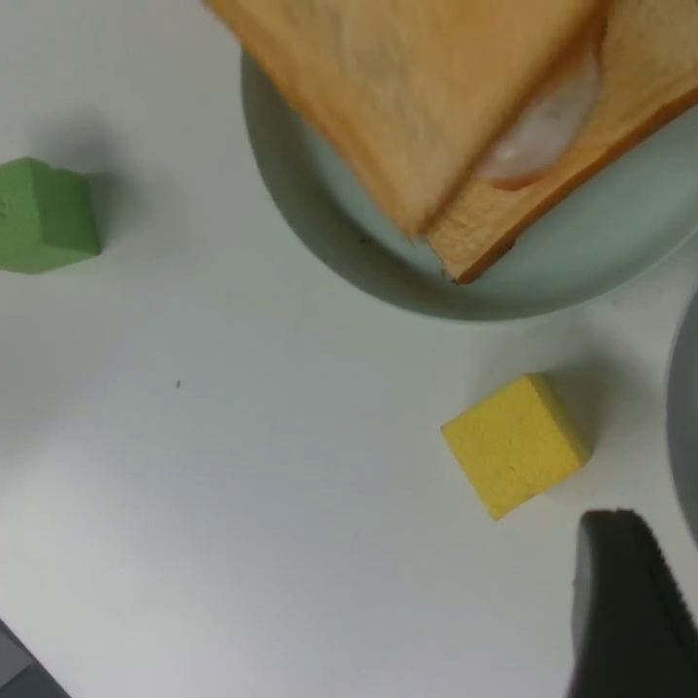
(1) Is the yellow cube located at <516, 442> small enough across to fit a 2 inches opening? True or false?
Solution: true
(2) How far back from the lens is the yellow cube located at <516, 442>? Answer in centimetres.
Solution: 28.4
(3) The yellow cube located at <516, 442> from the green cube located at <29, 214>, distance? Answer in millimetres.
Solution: 206
